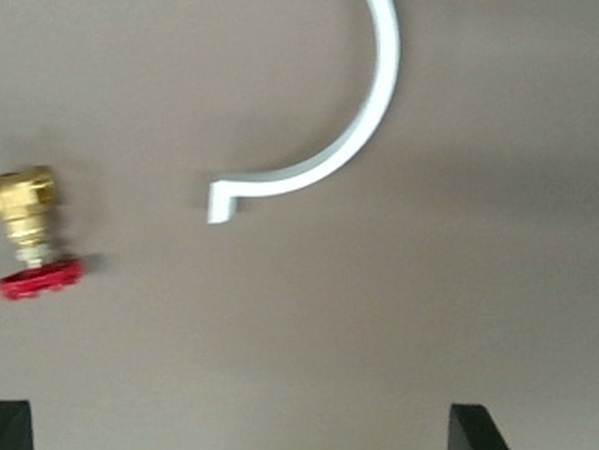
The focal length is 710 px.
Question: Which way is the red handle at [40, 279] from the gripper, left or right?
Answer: left

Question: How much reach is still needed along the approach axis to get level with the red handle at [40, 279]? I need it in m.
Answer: roughly 0.250 m

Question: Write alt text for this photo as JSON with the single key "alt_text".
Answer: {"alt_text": "A curved white strip with a bent end and a brass-coloured valve with a red handle on a plain grey-brown surface, with two dark gripper tips at the bottom edge."}

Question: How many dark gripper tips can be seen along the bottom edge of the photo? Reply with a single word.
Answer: Two

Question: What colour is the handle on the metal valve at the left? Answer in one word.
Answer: Red

